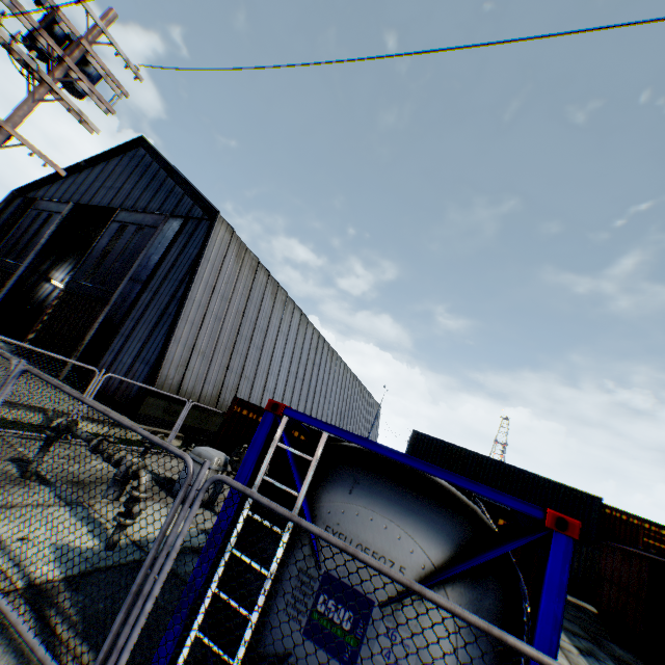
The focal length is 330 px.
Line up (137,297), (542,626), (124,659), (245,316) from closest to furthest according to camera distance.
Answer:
(542,626) → (124,659) → (137,297) → (245,316)

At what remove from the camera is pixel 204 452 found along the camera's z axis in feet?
29.4

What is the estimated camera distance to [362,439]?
3.29 meters

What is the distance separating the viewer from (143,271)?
18.3m

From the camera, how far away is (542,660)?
204cm

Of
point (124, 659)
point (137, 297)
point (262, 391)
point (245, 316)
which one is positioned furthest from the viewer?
point (262, 391)

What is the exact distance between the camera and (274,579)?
3.05 m

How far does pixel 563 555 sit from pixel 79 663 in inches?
180

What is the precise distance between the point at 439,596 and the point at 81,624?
4073 millimetres

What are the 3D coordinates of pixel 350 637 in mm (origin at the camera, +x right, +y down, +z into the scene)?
(146, 2452, 2674)

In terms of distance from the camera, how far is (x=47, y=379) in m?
4.54

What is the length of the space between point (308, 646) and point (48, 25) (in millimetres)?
11859

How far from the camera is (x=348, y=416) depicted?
4062 centimetres

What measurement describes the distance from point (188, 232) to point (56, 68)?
450 inches

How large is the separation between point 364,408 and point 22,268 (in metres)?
39.0

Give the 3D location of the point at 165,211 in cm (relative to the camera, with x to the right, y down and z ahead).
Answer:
(-1006, -730, 2006)

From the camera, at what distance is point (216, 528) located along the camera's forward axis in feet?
11.0

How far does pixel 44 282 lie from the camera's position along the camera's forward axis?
104ft

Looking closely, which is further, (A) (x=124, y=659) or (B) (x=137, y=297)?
(B) (x=137, y=297)

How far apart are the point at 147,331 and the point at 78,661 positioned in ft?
48.9

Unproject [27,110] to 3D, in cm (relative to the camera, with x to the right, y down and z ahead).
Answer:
(-640, -466, 698)

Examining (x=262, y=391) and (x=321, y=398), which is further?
(x=321, y=398)

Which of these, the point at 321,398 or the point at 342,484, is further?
the point at 321,398
